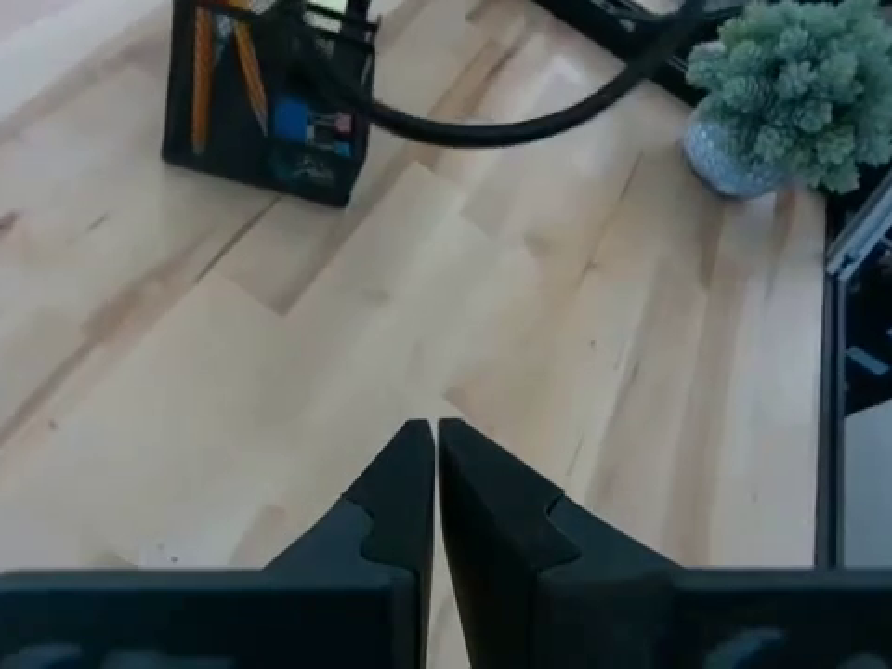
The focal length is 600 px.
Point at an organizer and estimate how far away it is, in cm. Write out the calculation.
Pixel: (298, 158)
Opposite edges: (169, 88), (330, 101)
Size in the image = sqrt((330 - 169)^2 + (101 - 88)^2) = 162 px
Physical size ≈ 8.5 cm
Distance from the camera = focal length * physical size / size in the image = 600 * 8.5 / 162 = 31.5 cm
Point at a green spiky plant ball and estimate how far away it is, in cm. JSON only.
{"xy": [803, 71], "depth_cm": 39.7}
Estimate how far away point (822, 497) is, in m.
0.368
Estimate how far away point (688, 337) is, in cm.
40.0
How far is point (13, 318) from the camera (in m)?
0.259
